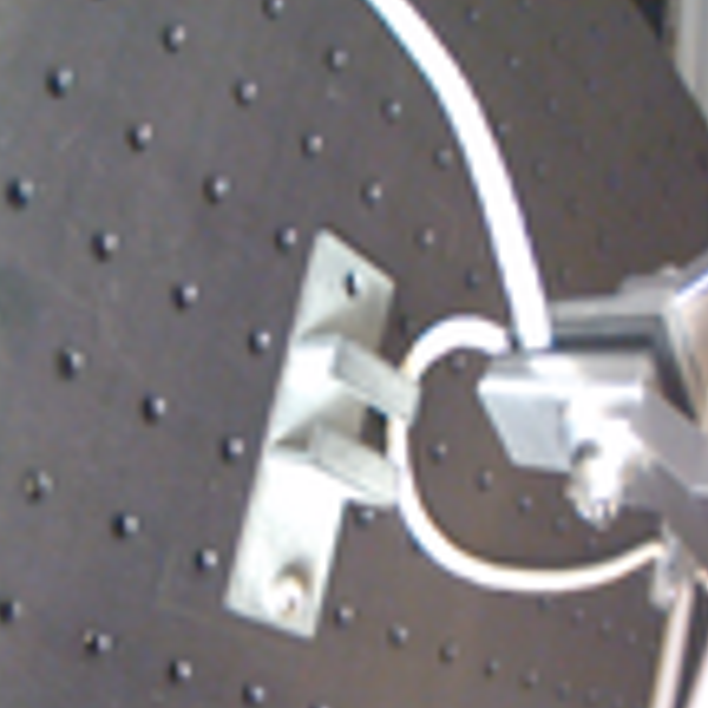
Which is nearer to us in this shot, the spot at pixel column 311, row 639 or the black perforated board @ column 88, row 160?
The black perforated board @ column 88, row 160

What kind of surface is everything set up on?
It is a dark, flat board with rows of evenly spaced holes.

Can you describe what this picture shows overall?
A pale bracket-like piece with two raised prongs sits on a dark board covered in a regular grid of holes. To its right is a silver metal device, with a thick white cable running up from it and a thinner pale cable looping around beside the bracket. The image is rather blurry.

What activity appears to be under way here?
It isn't clear, but it may involve handling or routing a cable near the pronged bracket.

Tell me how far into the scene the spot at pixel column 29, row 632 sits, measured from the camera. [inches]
6.2 in

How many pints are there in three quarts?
Six pints

